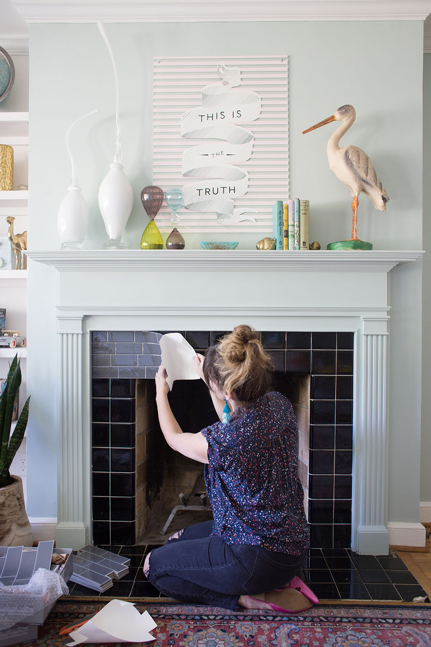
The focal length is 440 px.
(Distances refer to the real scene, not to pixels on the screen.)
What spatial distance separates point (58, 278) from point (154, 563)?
126 cm

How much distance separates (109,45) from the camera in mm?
1959

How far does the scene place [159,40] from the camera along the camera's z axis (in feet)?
6.66

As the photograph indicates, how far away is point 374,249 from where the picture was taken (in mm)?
1988

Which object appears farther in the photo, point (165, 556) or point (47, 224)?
point (47, 224)

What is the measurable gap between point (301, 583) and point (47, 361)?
1.43 m

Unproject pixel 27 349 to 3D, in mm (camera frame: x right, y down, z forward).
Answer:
(-880, 122, 2051)

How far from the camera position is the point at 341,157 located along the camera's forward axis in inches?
74.9

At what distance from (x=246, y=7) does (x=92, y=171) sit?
101 cm

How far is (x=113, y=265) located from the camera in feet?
6.29

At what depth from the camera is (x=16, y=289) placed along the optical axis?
2.46m

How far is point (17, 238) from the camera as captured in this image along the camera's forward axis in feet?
7.71

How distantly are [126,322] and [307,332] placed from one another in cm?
82

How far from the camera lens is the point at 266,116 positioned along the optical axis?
204cm

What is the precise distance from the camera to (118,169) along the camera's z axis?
194cm

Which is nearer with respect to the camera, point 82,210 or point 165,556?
point 165,556

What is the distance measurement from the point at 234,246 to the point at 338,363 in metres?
0.71

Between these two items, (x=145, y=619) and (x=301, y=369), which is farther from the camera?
(x=301, y=369)

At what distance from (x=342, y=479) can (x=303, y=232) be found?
3.70 ft

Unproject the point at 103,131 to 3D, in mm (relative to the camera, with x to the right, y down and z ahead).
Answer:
(-525, -898, 2045)

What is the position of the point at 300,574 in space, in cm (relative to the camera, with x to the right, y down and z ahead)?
(35, 103, 180)
